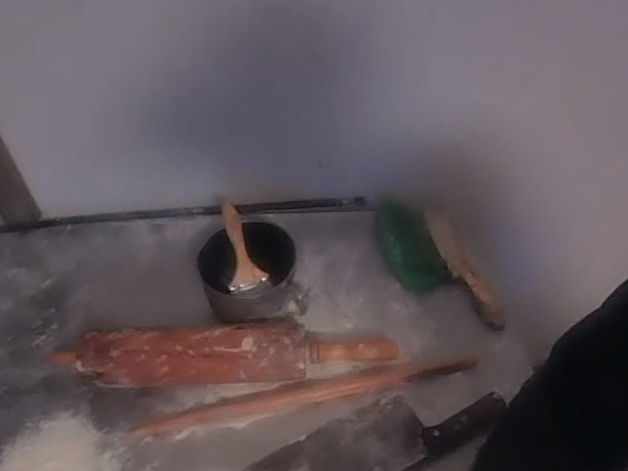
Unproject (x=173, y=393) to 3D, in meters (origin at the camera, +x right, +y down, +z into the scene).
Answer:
(-0.194, 0.219, 0.739)

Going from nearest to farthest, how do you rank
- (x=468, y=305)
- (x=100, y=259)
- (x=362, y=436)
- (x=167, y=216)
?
(x=362, y=436) < (x=468, y=305) < (x=100, y=259) < (x=167, y=216)

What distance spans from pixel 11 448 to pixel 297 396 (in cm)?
37.8

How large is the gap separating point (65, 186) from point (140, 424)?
462mm

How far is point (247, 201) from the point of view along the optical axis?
1048mm

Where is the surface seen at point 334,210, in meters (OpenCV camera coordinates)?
(0.041, -0.049, 1.036)

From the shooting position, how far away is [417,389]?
2.448 feet

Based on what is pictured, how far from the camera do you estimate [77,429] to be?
710mm

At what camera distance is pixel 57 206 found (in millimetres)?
996

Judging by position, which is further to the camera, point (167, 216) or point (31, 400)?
point (167, 216)

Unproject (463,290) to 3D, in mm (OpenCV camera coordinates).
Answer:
(242, 89, 861)

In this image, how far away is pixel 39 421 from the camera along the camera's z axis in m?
0.72

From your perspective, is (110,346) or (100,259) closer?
(110,346)

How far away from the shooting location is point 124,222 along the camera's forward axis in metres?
0.99

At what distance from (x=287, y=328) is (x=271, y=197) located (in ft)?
1.25

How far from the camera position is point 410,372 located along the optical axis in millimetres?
755

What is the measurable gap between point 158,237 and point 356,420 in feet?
1.64

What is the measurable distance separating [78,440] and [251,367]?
24.4cm

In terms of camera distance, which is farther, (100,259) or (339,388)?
(100,259)

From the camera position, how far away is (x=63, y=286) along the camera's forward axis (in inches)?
35.28

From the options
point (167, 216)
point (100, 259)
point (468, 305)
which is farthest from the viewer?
point (167, 216)

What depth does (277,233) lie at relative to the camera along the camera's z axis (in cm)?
84.3

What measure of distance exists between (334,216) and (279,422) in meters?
0.43
